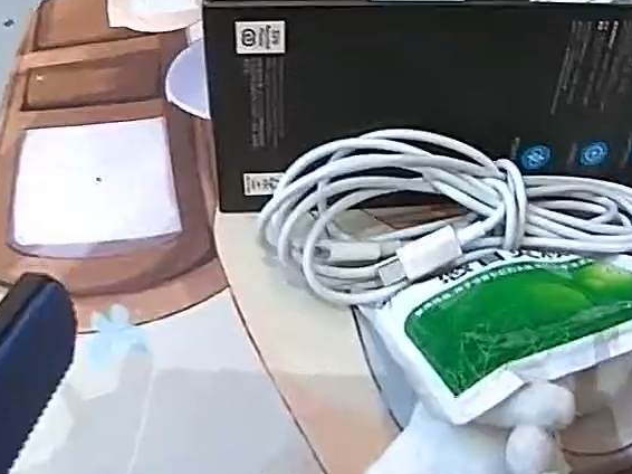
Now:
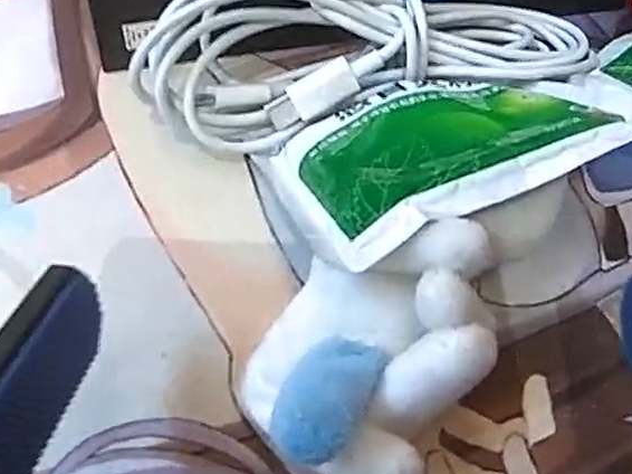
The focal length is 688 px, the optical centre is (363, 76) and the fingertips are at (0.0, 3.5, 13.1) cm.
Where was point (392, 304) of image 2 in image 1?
[483, 450]
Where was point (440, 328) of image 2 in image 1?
out of view
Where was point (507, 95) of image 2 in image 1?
[593, 268]
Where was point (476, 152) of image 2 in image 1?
[566, 324]
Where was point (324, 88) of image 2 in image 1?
[431, 253]
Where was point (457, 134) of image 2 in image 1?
[549, 305]
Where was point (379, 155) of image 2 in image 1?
[480, 321]
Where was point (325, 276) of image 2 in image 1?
[426, 424]
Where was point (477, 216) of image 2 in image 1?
[564, 380]
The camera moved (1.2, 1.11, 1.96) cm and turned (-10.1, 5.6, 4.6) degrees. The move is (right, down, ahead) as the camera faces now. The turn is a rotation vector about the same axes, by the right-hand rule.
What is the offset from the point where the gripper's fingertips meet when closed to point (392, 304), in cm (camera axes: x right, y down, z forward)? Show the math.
Same point in image 1: (483, 450)
Lens distortion: too large to triangulate
Depth by eye ≈ 11.7 cm
Right of the camera = (x − centre x) × depth ÷ focal length = (392 − 363) × 11.7 ÷ 688 = 0.5 cm
Down from the camera = (y − centre y) × depth ÷ focal length = (304 − 76) × 11.7 ÷ 688 = 3.9 cm
From the fingertips = (right, down, depth) − fingertips = (0.5, 3.9, 11.7) − (0.0, 3.5, 13.1) = (0.5, 0.4, -1.4) cm
Between the fingers? yes
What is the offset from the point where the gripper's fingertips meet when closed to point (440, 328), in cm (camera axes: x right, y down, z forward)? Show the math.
Same point in image 1: out of view, so can't triangulate
Depth by eye ≈ 11.1 cm
Right of the camera ≈ 1.3 cm
Down from the camera ≈ 4.3 cm
From the fingertips = (right, down, depth) − fingertips = (1.3, 4.3, 11.1) − (0.0, 3.5, 13.1) = (1.3, 0.8, -2.0) cm
Between the fingers? yes
